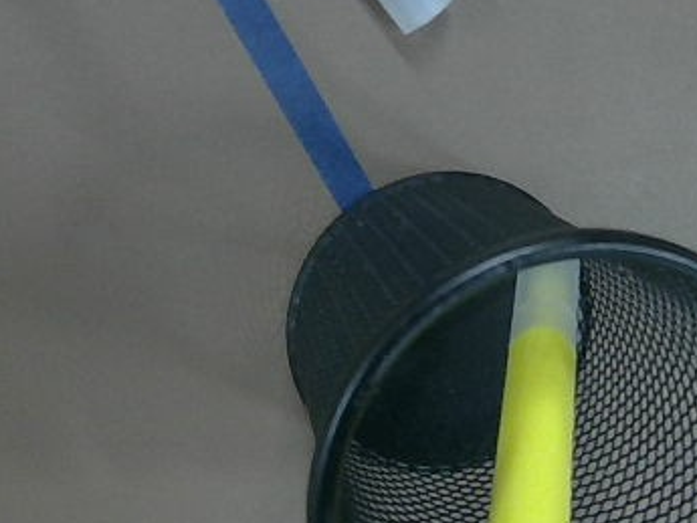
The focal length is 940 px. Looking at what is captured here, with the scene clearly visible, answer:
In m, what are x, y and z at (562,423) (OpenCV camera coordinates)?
(0.041, 0.031, 0.179)

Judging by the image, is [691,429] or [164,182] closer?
[691,429]

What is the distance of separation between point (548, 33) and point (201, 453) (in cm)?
14.0

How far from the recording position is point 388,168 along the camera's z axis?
0.778 ft

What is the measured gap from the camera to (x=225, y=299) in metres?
0.239

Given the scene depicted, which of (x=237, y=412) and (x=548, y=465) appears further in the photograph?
(x=237, y=412)

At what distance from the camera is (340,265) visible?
21.5cm

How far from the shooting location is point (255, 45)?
0.741 feet

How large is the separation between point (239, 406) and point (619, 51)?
13.5cm

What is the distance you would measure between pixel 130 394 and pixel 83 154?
6.1 cm

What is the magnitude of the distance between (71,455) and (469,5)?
0.492 feet

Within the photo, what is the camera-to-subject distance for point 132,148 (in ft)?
0.747

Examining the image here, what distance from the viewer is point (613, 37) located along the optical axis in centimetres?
23.7

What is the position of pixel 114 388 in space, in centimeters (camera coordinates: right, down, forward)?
(-5.8, 3.1, 24.0)

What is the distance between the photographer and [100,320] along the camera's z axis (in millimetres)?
236

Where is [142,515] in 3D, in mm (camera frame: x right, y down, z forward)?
(-52, 65, 249)

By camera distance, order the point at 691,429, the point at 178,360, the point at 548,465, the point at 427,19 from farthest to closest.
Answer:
the point at 178,360 > the point at 427,19 > the point at 691,429 > the point at 548,465

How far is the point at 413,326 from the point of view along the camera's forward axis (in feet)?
0.495

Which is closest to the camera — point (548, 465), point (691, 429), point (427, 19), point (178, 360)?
point (548, 465)

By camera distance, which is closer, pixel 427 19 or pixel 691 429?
pixel 691 429

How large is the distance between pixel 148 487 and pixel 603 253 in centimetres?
14.6

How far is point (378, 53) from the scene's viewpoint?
0.230m

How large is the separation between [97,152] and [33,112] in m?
0.017
